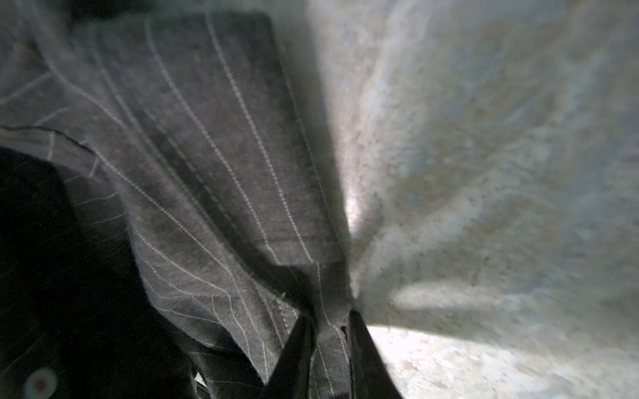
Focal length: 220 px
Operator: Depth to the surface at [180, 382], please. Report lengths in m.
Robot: Roughly 0.146m
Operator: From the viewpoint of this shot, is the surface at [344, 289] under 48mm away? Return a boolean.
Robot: False
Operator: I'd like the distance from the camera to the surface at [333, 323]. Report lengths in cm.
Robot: Roughly 9.0cm
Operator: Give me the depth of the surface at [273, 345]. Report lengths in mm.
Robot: Roughly 104mm
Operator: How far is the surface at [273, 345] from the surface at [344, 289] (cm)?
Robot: Roughly 4.9cm
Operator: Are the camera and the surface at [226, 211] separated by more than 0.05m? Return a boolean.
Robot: True
